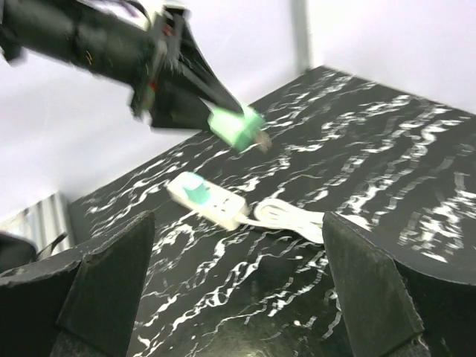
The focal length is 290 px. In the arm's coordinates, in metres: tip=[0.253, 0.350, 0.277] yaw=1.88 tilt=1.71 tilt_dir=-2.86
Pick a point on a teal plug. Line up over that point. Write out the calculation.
Teal plug: at (240, 130)
Where the gripper would land: below the image
Gap right in the image ≈ -0.007 m
Gap up in the image ≈ 0.143 m
Image right, in the arm's axes = (cos(yaw), sin(yaw)) = (cos(1.88), sin(1.88)) = (-0.304, 0.953)
Image up, in the arm's axes = (-sin(yaw), cos(yaw)) = (-0.953, -0.304)
Move = gap right × image right + gap up × image up = -0.007 × (-0.304, 0.953) + 0.143 × (-0.953, -0.304) = (-0.134, -0.050) m
Target = tip + move = (0.253, 0.350) + (-0.134, -0.050) = (0.119, 0.300) m
Distance to move = √((-0.134)² + (-0.050)²) = 0.143 m
Lined up already (within 0.02 m)? 0.143 ≥ 0.02, so no
